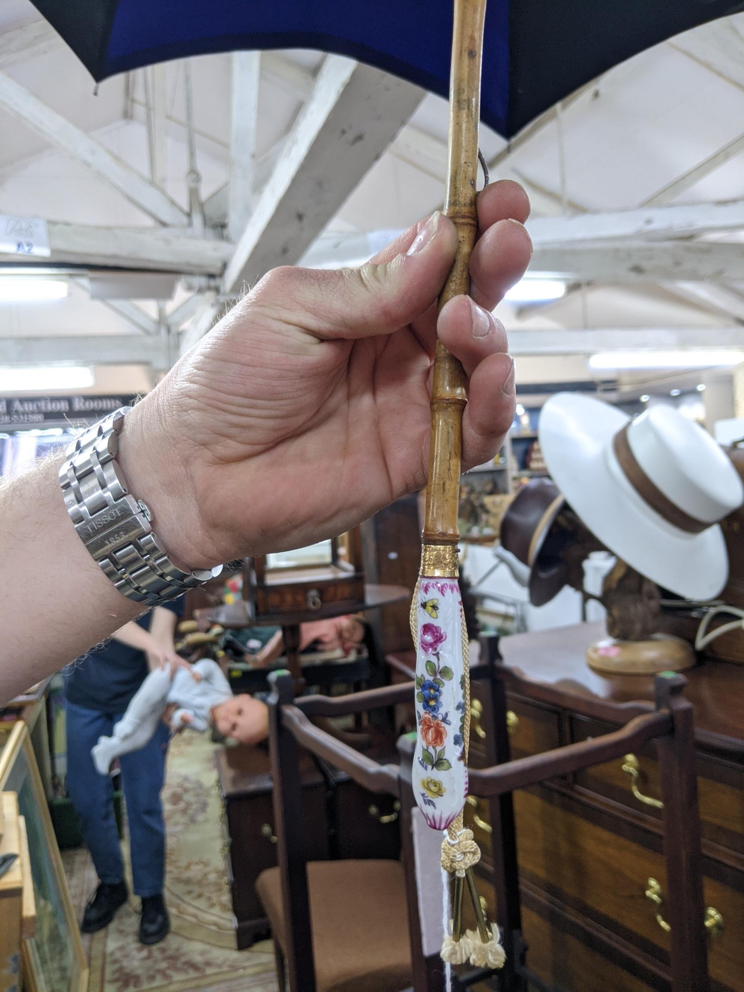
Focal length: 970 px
Question: What's the camera's distance to the hat stand, in metres? Digits only.
Answer: 1.55

Question: How far apart are the dark brown hat seen at (537, 538) and the hat stand seen at (635, 629) in real space, point to point, in metres? Digits only.
Answer: 0.22

Question: What distance separates the dark brown hat seen at (537, 538) from the camera, in metres? Digits only.
Answer: 1.63

